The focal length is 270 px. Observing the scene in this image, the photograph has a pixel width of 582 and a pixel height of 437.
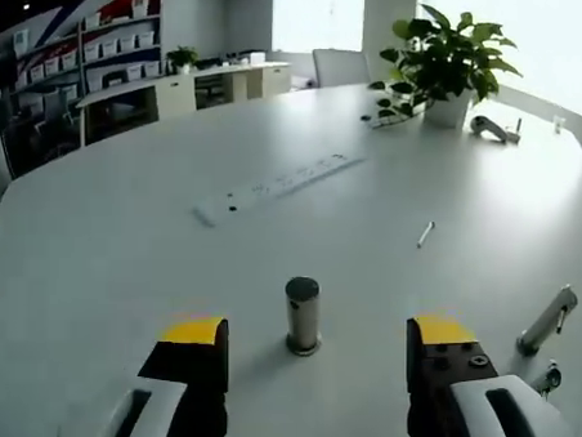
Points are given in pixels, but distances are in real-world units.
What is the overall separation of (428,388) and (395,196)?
0.317 metres

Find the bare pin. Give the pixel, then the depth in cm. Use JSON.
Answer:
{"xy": [303, 313], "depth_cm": 14.9}

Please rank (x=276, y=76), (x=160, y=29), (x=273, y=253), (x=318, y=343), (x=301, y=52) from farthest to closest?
(x=160, y=29), (x=301, y=52), (x=276, y=76), (x=273, y=253), (x=318, y=343)

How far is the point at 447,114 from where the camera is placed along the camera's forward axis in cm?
63.2

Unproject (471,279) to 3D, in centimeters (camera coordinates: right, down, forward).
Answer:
(17.6, 6.3, 22.0)

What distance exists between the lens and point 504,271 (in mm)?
221

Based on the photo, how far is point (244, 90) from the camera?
3190mm

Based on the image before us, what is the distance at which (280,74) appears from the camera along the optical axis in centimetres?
282.0

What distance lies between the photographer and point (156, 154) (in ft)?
1.638

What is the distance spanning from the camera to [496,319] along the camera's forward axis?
178mm

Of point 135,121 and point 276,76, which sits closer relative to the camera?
point 276,76

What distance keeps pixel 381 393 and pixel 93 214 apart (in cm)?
41.1

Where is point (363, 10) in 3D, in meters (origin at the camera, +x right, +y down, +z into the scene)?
(0.715, -2.135, 2.128)

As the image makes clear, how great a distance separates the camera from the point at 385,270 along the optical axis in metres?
0.242

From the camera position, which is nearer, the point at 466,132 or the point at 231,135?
the point at 231,135

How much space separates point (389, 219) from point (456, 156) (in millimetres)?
308

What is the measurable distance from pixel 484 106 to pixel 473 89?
0.832m

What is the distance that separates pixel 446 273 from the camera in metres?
0.230
